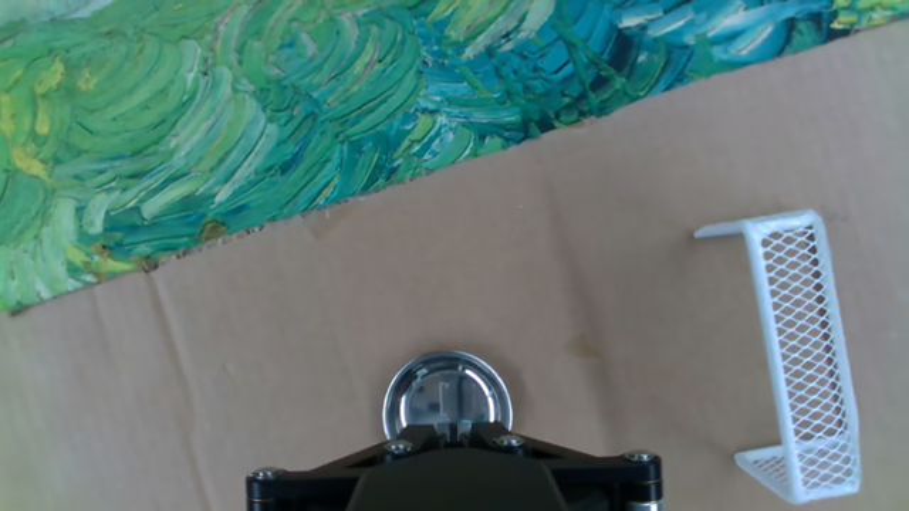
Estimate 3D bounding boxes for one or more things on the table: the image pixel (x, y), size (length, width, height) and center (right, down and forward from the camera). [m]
- white metal mesh shelf: [817, 456], [0.119, 0.077, 0.069], [0.147, 0.043, 0.278] m

